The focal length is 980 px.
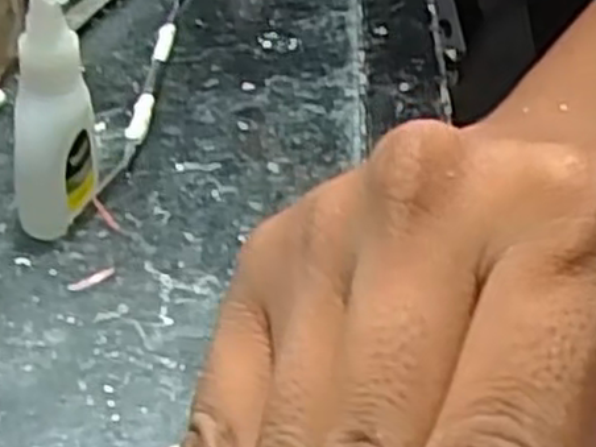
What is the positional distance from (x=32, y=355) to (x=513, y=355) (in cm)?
15.9

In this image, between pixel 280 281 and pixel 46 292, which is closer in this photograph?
pixel 280 281

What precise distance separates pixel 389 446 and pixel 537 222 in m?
0.041

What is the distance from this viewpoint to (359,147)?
357 millimetres

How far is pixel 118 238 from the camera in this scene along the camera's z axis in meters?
0.302

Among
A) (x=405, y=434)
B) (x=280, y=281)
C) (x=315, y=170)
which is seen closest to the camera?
(x=405, y=434)

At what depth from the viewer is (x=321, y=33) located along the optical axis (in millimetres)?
416

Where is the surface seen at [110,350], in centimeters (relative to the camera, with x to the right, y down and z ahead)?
(-5.2, 3.5, 26.7)

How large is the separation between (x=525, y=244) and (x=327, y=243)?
0.035m

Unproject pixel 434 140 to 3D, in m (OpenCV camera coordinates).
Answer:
(0.022, -0.014, 0.162)

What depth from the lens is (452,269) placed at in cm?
15.5

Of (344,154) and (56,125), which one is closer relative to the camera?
(56,125)

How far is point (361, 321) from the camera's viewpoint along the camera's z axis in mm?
154

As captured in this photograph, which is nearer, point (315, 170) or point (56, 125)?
point (56, 125)

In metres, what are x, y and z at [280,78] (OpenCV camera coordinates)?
(-0.007, -0.057, 0.384)

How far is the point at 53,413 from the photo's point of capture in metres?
0.249

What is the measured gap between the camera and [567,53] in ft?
1.051

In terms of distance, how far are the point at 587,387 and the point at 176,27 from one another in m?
0.291

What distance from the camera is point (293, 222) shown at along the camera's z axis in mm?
179

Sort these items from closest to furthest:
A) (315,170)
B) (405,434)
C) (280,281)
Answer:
(405,434) < (280,281) < (315,170)

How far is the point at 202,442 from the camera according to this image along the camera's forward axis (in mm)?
171

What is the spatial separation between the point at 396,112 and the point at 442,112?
0.019 meters

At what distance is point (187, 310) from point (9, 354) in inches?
2.04
